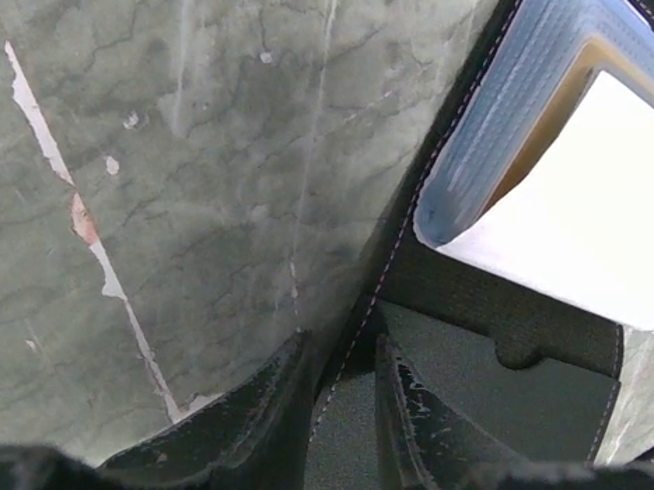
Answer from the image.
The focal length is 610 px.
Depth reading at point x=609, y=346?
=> Approx. 18.5cm
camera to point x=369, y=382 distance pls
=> Approx. 15.4cm
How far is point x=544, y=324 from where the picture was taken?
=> Approx. 17.0cm
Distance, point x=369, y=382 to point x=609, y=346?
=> Approx. 8.5cm
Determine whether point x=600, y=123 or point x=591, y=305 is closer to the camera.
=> Point x=600, y=123
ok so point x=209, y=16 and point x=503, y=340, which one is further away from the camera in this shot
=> Point x=503, y=340
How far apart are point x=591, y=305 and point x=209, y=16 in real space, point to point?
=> Approx. 12.2cm
